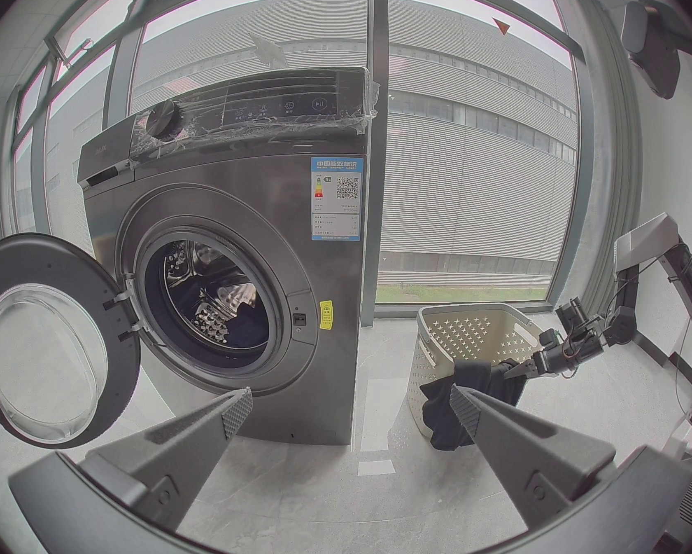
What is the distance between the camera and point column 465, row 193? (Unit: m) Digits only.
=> 1.005
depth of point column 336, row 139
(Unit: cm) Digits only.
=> 24.3
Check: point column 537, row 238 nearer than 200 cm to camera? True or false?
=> True.
